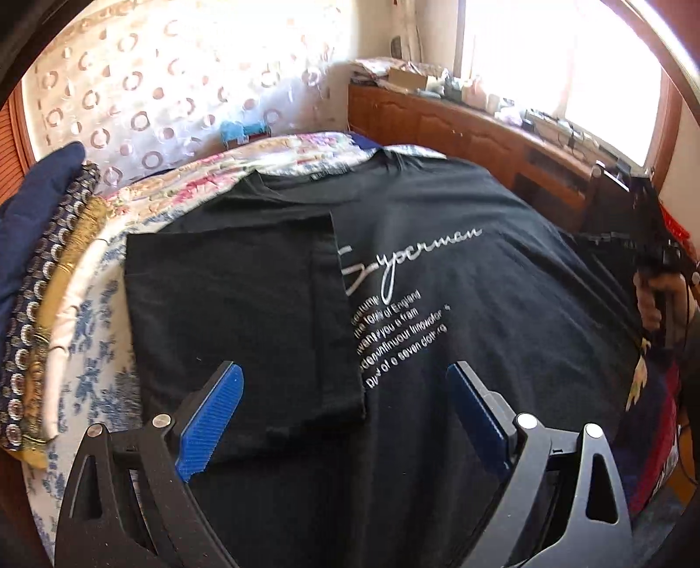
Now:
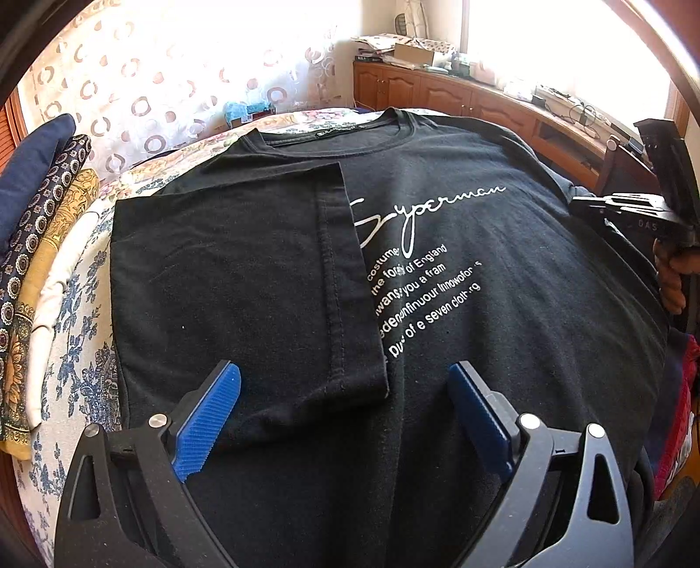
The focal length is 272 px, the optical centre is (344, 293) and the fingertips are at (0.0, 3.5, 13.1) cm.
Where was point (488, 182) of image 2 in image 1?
[466, 225]
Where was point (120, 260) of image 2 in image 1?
[136, 294]
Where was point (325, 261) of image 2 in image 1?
[316, 303]
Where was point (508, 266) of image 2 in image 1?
[474, 307]
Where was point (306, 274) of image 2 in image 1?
[300, 314]
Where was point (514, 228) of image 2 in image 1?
[484, 270]
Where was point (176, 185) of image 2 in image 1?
[182, 222]
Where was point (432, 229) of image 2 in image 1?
[410, 276]
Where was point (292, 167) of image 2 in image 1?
[288, 213]
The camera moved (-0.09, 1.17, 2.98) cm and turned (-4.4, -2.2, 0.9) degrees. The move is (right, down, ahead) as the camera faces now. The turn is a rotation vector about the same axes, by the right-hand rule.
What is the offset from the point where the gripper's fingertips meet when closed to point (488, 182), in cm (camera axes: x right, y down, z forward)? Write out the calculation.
Match in image 1: (466, 225)
Lens distortion: too large to triangulate
Estimated depth ≈ 20.3 cm
Right of the camera ≈ 12.9 cm
Down from the camera ≈ -9.9 cm
Offset = (right, down, depth) - fingertips = (12.9, -9.9, 20.3) - (0.0, 3.5, 13.1) = (12.9, -13.4, 7.2) cm
Between the fingers? no
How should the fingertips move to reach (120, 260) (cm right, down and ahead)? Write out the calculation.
Match in image 1: (136, 294)
Lens distortion: too large to triangulate
Estimated depth ≈ 13.8 cm
Right of the camera ≈ -15.5 cm
Down from the camera ≈ -2.3 cm
Offset = (right, down, depth) - fingertips = (-15.5, -2.3, 13.8) - (0.0, 3.5, 13.1) = (-15.5, -5.8, 0.7) cm
Between the fingers? no
